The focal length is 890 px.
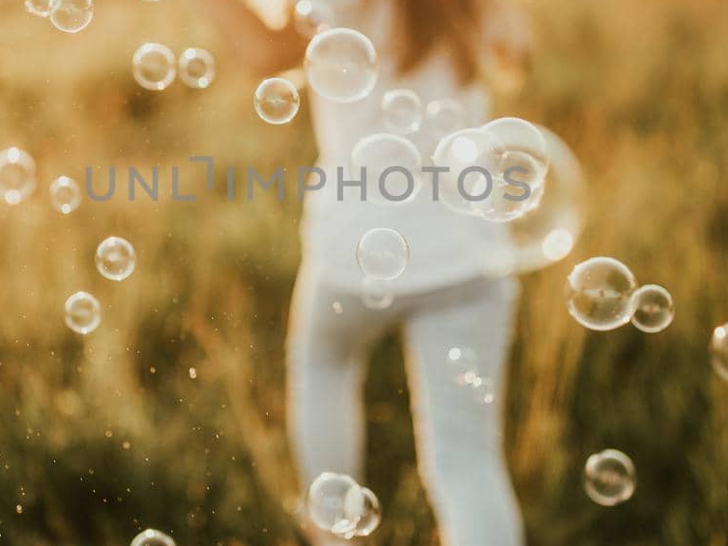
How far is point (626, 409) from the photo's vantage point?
301cm

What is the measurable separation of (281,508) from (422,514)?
398mm

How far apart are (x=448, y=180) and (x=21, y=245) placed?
199 cm

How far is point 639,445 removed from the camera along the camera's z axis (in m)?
2.97

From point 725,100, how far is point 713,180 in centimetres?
128

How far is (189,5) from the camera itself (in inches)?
288

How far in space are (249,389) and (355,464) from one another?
0.69 m

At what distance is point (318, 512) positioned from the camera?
2.20 m

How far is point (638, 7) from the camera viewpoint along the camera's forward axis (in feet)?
23.0

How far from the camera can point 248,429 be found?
268 cm

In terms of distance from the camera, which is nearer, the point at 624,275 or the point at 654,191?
the point at 624,275

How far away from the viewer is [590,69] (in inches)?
230

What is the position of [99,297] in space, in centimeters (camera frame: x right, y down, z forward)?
(-96, 9, 322)

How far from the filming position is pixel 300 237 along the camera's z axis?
12.2 feet

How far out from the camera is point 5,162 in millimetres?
2971

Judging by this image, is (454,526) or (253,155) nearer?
(454,526)

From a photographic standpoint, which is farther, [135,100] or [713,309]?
[135,100]

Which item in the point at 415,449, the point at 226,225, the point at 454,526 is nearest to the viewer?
the point at 454,526

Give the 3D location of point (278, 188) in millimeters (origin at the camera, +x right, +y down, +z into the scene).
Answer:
(-417, -413, 4314)

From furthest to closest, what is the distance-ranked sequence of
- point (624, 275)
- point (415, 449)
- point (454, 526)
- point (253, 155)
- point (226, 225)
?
point (253, 155)
point (226, 225)
point (415, 449)
point (624, 275)
point (454, 526)

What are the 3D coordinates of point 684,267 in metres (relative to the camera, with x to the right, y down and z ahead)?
(1.24, -0.03, 3.60)

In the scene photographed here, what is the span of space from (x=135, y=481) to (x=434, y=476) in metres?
0.90

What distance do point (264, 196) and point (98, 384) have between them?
1604 mm
